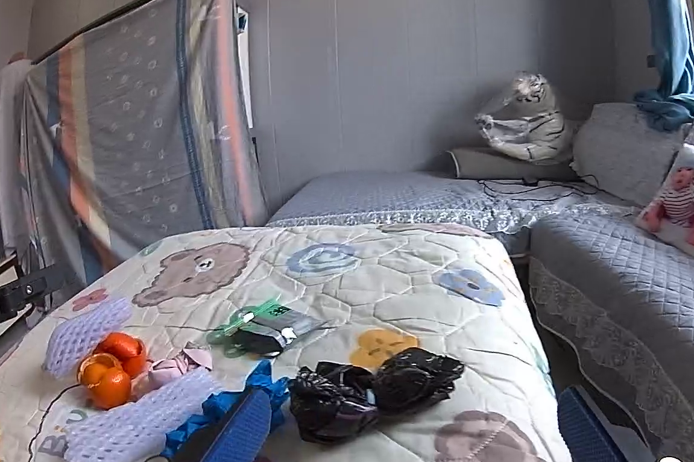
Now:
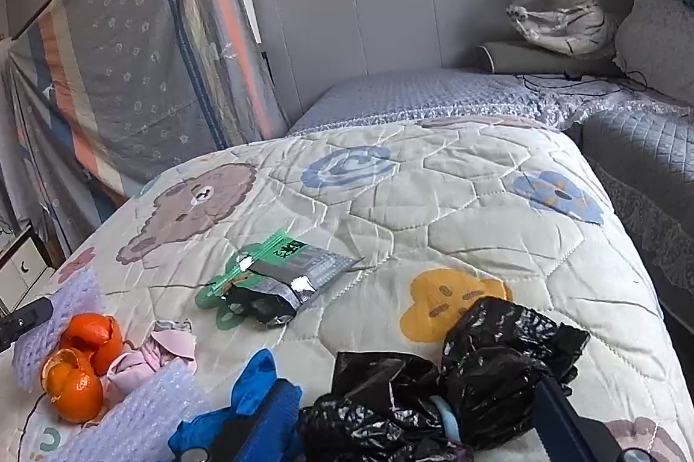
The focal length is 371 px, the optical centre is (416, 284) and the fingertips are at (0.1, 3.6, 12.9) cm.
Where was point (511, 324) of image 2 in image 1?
[415, 358]
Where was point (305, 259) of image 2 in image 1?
[290, 318]
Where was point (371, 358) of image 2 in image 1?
[333, 364]
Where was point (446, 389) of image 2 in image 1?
[373, 384]
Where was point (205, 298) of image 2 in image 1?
[214, 338]
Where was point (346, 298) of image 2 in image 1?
[316, 344]
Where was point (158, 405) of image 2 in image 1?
[188, 391]
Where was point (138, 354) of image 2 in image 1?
[172, 361]
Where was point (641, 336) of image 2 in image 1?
[507, 372]
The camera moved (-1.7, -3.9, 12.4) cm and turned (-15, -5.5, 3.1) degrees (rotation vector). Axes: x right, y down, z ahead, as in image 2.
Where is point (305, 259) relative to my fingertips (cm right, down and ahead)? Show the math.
In image 1: (290, 318)
Lens distortion: too large to triangulate
Depth ≈ 24.6 cm
Right of the camera ≈ -7.6 cm
Down from the camera ≈ -1.7 cm
Offset = (right, down, depth) - fingertips = (-7.6, -1.7, 24.6) - (0.1, 3.6, 12.9) = (-7.7, -5.3, 11.7) cm
Between the fingers? no
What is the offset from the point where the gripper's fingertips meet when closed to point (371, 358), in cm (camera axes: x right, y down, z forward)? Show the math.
In image 1: (333, 364)
Lens distortion: small
With the camera's turn undone = (333, 364) rotated by (15, 5.5, -3.1) degrees = (373, 268)
Parallax in y = 268 - 358 = -90 px
Pixels from centre = 268 - 284 = -16 px
Depth = (focal length × move down - pixels from centre × move ahead) / parallax = (371 × (-3.9) - (-16) × 12.4) / (-90) = (-1446.9 - (-198.4)) / (-90) = -1248.5 / (-90) = 13.9 cm
Right of the camera = (x - centre x) × depth / focal length = (371 - 416) × 13.9 / 371 = -1.7 cm
Down from the camera = (y - centre y) × depth / focal length = (358 - 284) × 13.9 / 371 = 2.8 cm
Offset = (right, down, depth) - fingertips = (-1.7, 2.8, 13.9) - (0.1, 3.6, 12.9) = (-1.8, -0.8, 1.0) cm
Between the fingers? maybe
